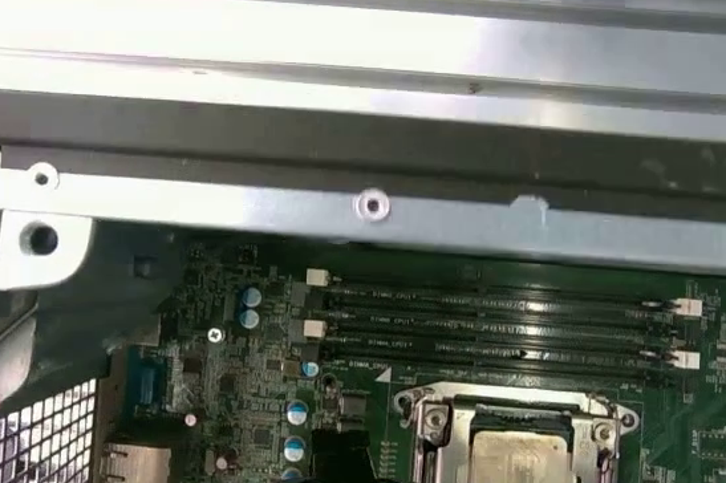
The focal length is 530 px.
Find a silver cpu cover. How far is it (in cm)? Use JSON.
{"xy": [540, 447], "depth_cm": 21.1}
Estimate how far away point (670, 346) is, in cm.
20.9
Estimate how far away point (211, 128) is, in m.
0.08
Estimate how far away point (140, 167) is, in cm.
7.9
